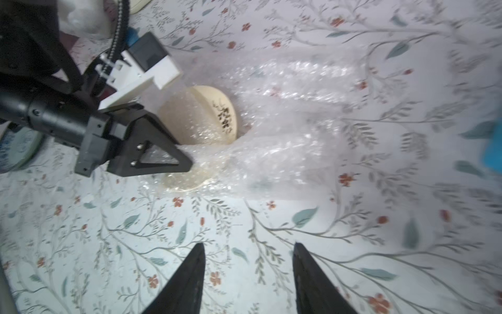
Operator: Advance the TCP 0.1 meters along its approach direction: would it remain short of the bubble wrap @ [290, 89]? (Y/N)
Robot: Y
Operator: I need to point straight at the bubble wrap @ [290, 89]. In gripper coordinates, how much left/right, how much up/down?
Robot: The gripper should go 5.6 centimeters to the right and 5.3 centimeters up.
